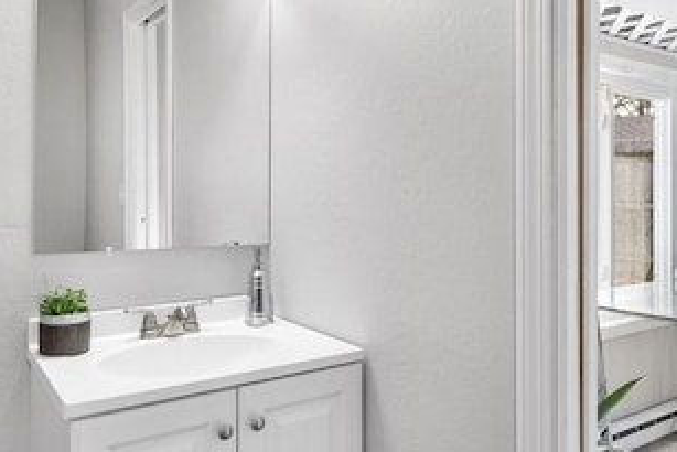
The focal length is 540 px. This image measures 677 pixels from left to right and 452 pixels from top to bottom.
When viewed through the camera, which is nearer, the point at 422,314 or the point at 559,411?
the point at 559,411

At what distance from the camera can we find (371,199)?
1292 millimetres

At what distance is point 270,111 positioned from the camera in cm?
172

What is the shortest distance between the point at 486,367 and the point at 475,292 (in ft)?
0.46

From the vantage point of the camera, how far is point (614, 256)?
2.49 metres

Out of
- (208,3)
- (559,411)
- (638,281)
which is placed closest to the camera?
(559,411)

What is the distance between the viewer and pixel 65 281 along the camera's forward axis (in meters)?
1.49

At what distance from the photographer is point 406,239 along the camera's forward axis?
119cm

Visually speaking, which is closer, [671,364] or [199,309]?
[199,309]

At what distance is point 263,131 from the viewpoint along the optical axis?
1.73 meters

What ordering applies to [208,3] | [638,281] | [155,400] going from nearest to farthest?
[155,400]
[208,3]
[638,281]

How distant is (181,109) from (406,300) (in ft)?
3.08

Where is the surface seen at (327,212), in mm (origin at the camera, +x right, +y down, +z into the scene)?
(-28, -38, 1467)

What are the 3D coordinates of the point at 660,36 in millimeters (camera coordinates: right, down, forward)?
(1248, -737, 2063)

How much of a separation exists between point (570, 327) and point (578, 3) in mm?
546

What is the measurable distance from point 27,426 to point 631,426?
2434 mm

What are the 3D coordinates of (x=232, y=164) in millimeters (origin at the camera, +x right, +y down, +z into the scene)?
(-329, -196, 1702)

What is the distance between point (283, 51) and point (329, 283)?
0.73m

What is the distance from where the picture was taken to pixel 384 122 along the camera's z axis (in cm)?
124

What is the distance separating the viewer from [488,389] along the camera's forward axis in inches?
40.0

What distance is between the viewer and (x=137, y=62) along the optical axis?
1.60 m

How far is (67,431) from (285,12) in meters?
1.25

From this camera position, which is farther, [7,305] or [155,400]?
[7,305]
